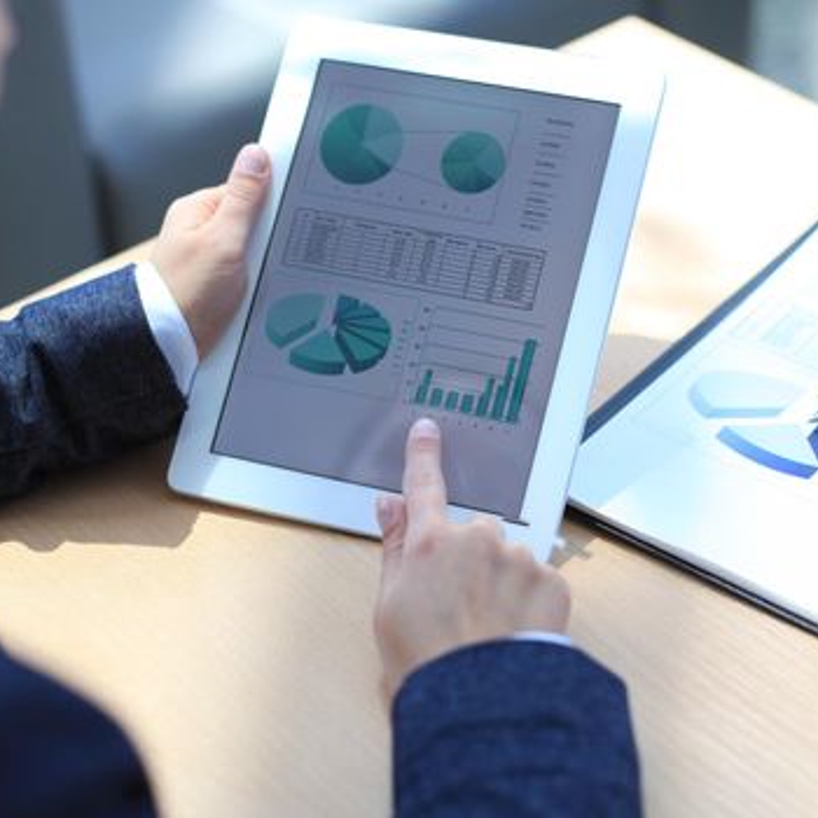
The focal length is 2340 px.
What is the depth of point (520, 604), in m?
0.958
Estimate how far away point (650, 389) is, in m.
1.099
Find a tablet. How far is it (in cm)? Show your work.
Pixel: (421, 276)
Endpoints: (304, 520), (534, 52)
Size in pixels = sqrt((534 - 304)**2 + (520 - 52)**2) = 521 px
Physical size ~ 23.6 cm
Depth = focal length * physical size / size in pixels = 2340 * 23.6 / 521 = 106.0 cm
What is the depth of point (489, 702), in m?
0.899
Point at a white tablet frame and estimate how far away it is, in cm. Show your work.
Pixel: (585, 302)
Endpoints: (295, 517), (552, 54)
Size in pixels = sqrt((552 - 295)**2 + (517 - 54)**2) = 530 px
Physical size ~ 23.9 cm
Depth = focal length * physical size / size in pixels = 2340 * 23.9 / 530 = 105.5 cm
